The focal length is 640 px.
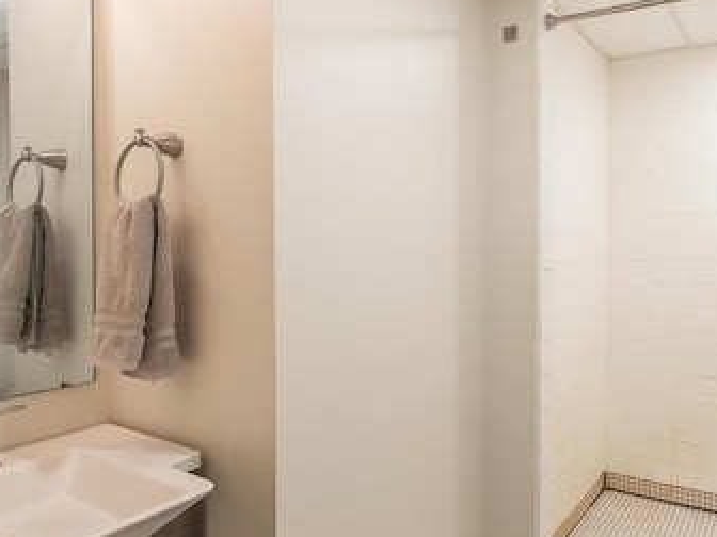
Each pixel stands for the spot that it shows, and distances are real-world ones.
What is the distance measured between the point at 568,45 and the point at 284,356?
2.05 m

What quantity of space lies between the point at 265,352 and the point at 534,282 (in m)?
0.95

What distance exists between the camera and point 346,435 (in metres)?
1.49

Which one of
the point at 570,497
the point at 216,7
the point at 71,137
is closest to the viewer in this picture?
the point at 216,7

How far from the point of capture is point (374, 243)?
5.11 ft

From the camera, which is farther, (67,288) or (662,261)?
(662,261)

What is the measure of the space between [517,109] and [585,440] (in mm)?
1750

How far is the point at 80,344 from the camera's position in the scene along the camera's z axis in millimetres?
1669

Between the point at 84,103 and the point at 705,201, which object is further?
the point at 705,201

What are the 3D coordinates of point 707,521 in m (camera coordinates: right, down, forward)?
(1.64, 1.19, 2.77)

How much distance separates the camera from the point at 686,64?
2835 mm

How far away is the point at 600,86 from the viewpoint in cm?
300

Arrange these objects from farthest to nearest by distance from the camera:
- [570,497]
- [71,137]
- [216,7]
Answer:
[570,497] > [71,137] > [216,7]

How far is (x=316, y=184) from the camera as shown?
55.2 inches

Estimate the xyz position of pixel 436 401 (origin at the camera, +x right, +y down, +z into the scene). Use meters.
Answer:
(0.23, 0.38, 1.79)

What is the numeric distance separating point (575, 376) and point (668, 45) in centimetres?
163

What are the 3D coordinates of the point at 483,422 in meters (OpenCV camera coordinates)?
(0.41, 0.50, 2.03)

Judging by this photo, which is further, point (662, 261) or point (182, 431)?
point (662, 261)

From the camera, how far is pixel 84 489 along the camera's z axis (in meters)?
1.48

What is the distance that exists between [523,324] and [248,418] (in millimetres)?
955

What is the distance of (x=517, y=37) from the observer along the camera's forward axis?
1.96 m

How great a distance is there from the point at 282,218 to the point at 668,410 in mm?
2465

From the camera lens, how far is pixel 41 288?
1642 millimetres
